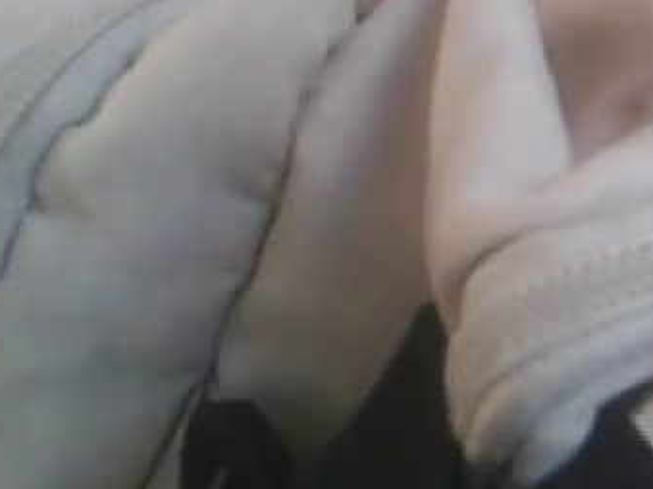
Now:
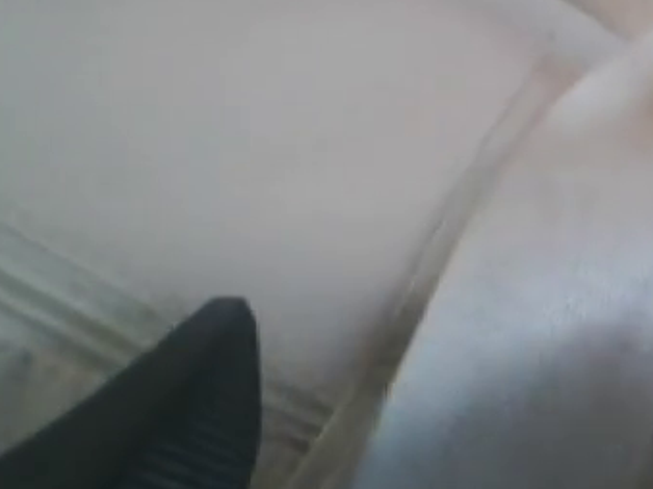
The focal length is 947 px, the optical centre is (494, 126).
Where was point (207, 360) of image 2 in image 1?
on the gripper
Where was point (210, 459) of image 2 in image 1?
on the gripper
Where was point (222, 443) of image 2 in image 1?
on the gripper
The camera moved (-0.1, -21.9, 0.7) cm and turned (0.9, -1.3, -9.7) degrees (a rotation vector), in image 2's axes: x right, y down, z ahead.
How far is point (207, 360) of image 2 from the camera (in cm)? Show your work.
Same point in image 1: it moves with the camera, so can't triangulate
Estimated depth: about 9.8 cm
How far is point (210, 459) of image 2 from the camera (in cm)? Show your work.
Same point in image 1: it moves with the camera, so can't triangulate
Estimated depth: about 10.0 cm
